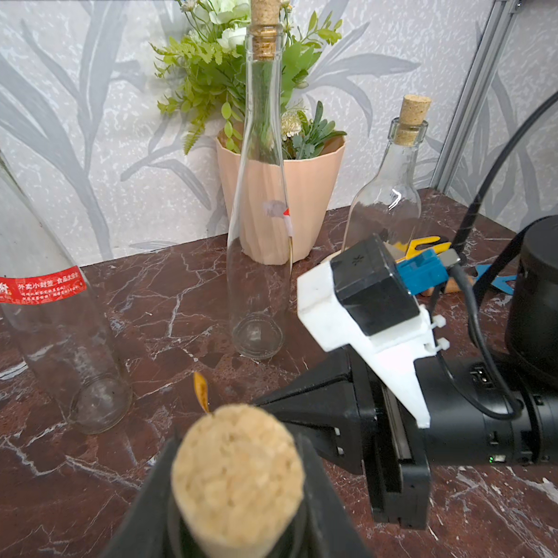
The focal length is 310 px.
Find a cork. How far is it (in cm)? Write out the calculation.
Location: (236, 475)
Edge pixels: (171, 481), (303, 481)
Size in pixels = 303 − 171 = 132 px
True size ≈ 2.8 cm
Depth = focal length × true size / size in pixels = 310 × 2.8 / 132 = 6.6 cm
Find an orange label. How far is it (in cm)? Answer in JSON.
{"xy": [199, 378], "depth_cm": 37.4}
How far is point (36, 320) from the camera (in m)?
0.241
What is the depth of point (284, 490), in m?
0.064
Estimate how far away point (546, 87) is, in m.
0.586
